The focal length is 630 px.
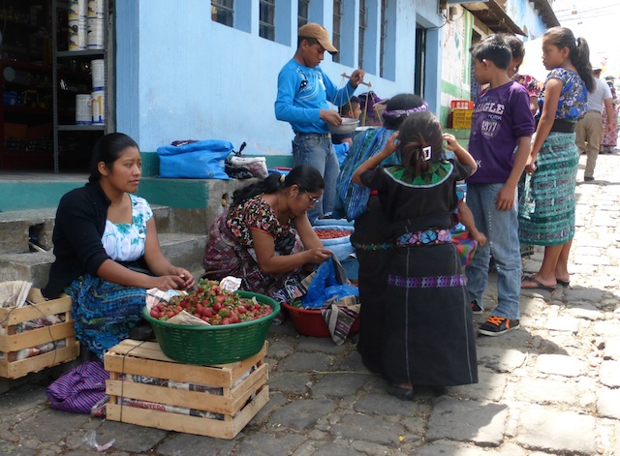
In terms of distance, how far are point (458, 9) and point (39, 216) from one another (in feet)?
41.5

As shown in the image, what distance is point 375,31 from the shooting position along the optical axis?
10.1 meters

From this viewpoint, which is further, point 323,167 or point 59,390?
point 323,167

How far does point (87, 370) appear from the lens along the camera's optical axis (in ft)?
10.9

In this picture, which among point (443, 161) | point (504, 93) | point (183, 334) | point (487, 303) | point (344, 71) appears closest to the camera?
point (183, 334)

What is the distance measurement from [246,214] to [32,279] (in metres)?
1.37

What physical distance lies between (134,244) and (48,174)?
2814mm

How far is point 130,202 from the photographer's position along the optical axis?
3668 mm

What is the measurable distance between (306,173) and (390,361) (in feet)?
4.49

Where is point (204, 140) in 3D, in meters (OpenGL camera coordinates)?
(-0.95, 0.79, -5.64)

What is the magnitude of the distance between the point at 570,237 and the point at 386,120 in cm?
247

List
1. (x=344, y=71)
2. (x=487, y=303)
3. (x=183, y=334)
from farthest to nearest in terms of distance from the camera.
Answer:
1. (x=344, y=71)
2. (x=487, y=303)
3. (x=183, y=334)

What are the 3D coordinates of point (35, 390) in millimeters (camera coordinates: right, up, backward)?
(-1499, -888, -3412)

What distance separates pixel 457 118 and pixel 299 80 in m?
9.32

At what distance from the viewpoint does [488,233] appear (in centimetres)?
430

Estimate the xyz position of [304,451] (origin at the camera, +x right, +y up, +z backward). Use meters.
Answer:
(-0.02, -0.98, -2.73)

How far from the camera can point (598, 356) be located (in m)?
3.87

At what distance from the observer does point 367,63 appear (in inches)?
402

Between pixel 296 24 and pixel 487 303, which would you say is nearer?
pixel 487 303

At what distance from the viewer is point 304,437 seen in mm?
2859

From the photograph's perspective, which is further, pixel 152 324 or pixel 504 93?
pixel 504 93

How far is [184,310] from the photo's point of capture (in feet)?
9.59

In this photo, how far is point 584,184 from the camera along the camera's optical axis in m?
10.9
